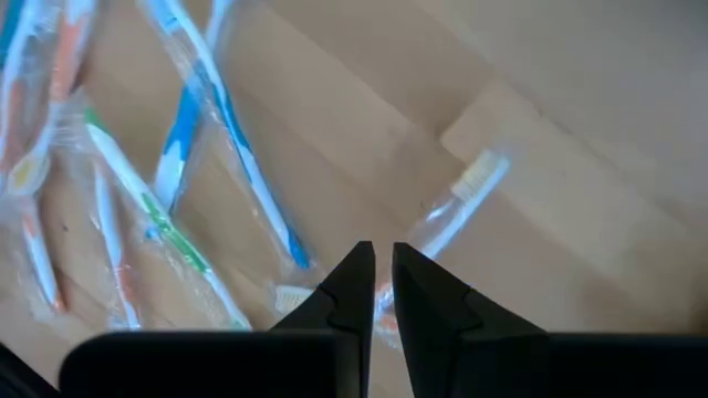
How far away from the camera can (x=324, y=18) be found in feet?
0.645

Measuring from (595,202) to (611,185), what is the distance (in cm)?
1.2

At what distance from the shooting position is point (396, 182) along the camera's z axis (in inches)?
8.02

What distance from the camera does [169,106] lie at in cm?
22.0

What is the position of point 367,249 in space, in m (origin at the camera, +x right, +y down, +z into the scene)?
(0.004, 0.014, 0.098)

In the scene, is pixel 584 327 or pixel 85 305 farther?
pixel 85 305

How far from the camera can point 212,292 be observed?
0.227m

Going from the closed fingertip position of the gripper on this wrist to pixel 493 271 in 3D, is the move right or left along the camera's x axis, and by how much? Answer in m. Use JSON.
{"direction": "right", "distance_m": 0.069}

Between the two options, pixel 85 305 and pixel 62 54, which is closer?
pixel 62 54

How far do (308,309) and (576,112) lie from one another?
7.15 inches

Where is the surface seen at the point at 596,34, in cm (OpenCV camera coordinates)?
(12.1, -8.0, 17.6)

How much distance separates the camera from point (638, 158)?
0.594 ft

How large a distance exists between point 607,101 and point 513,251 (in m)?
0.090

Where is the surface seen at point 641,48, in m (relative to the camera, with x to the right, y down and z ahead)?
(0.141, -0.073, 0.173)

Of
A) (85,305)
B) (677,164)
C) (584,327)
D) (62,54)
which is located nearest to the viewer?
(677,164)

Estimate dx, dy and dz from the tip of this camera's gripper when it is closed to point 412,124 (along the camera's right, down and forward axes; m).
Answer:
(0.022, -0.059, 0.088)

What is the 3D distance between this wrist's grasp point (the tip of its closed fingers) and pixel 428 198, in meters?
0.100

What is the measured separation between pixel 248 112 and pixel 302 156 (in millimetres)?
42

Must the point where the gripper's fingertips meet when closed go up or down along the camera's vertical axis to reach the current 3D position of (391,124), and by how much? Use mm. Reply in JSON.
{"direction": "up", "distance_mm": 59}

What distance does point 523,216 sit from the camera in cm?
19.5

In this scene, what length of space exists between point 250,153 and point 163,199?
63mm

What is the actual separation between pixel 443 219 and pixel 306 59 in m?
0.118

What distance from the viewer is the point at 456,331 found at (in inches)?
2.38

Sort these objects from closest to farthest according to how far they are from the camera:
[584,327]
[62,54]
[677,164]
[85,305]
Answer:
[677,164]
[584,327]
[62,54]
[85,305]

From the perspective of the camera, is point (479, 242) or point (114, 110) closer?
point (479, 242)

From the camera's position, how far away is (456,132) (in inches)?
7.64

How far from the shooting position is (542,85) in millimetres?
184
